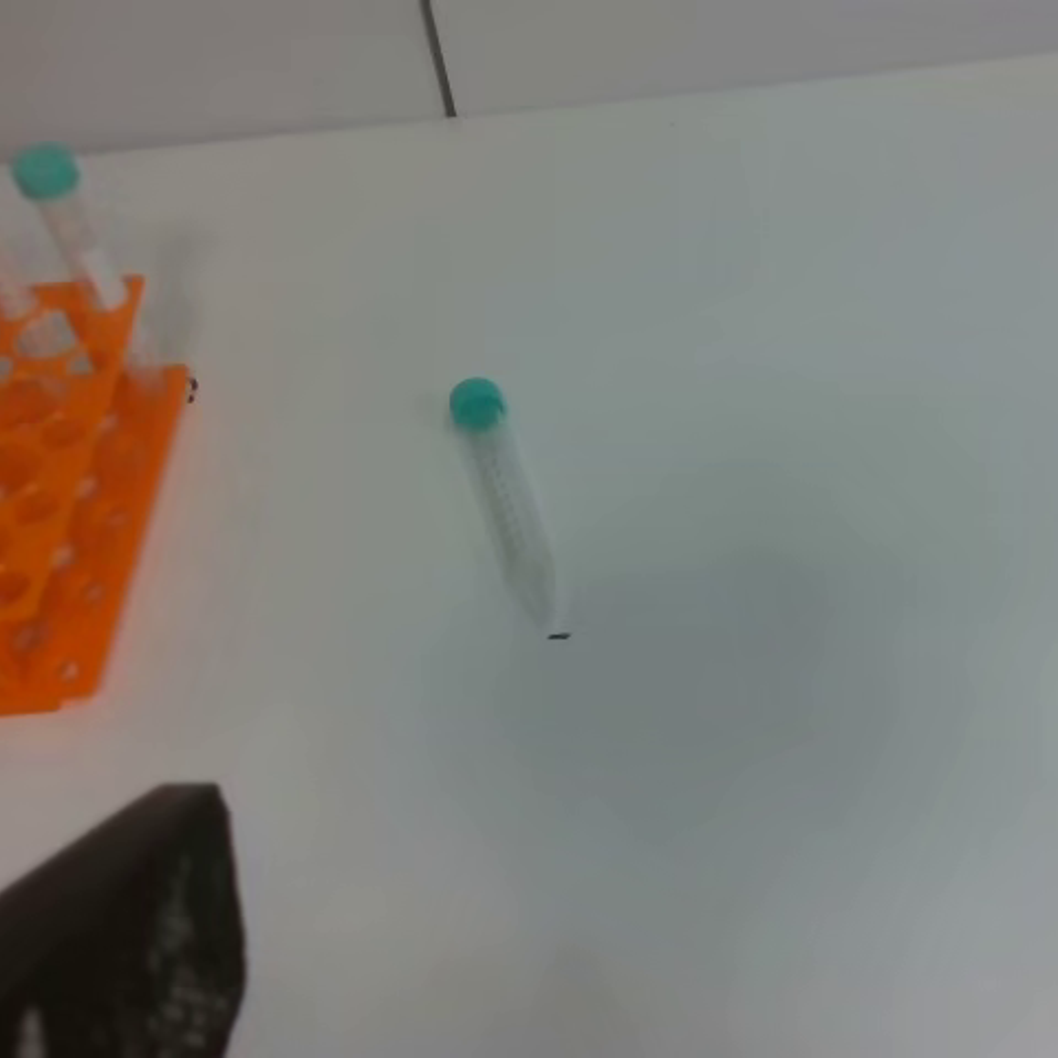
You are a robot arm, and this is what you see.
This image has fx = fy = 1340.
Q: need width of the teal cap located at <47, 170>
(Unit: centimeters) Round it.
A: About 2cm, judging by the image.
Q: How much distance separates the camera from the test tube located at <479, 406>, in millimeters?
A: Around 532mm.
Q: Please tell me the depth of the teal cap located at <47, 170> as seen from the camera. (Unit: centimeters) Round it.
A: Somewhere near 46cm.
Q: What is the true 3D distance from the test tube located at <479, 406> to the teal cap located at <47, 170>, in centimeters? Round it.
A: I get 17cm.
